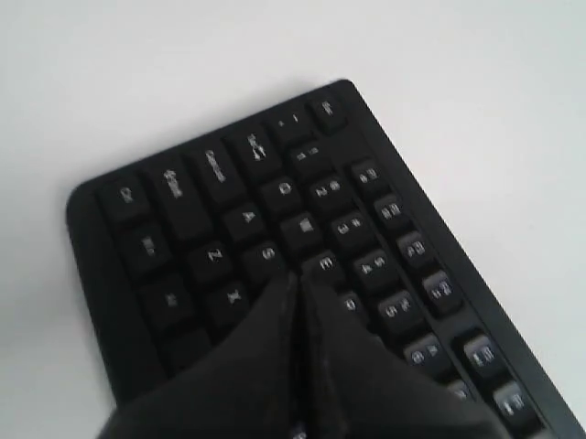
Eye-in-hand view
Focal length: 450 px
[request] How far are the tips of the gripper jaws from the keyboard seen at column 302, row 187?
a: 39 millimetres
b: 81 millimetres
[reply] b
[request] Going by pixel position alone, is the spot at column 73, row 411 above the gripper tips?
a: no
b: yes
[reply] a
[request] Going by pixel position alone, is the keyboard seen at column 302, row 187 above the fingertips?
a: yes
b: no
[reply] a
